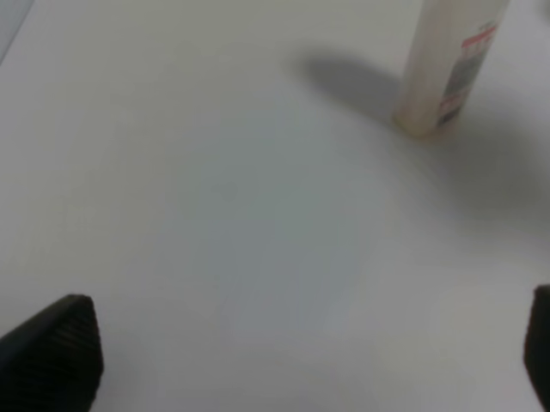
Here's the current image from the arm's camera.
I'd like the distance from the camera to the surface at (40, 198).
About 404 millimeters.

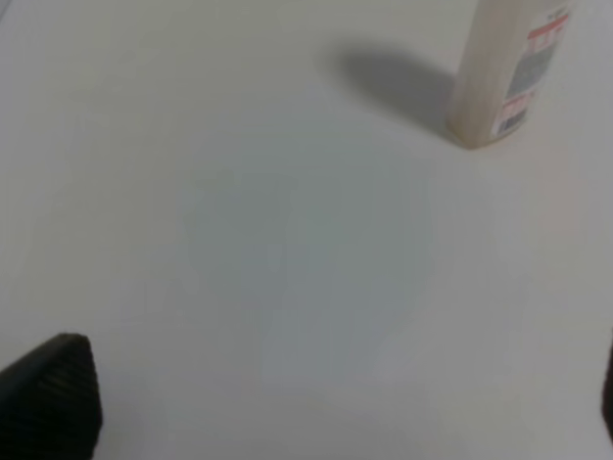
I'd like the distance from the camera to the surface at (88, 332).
About 359 millimeters.

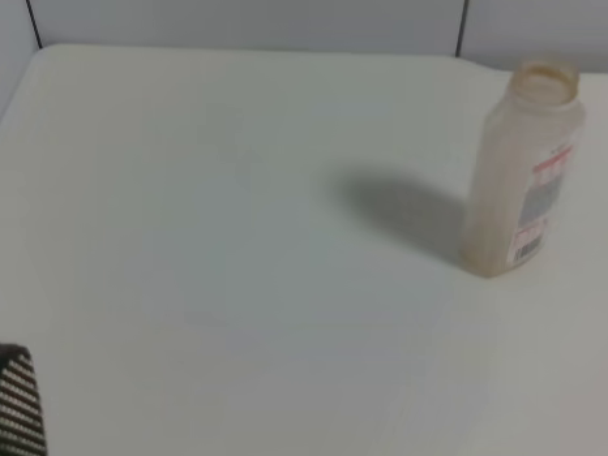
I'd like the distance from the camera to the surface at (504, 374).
About 495 millimeters.

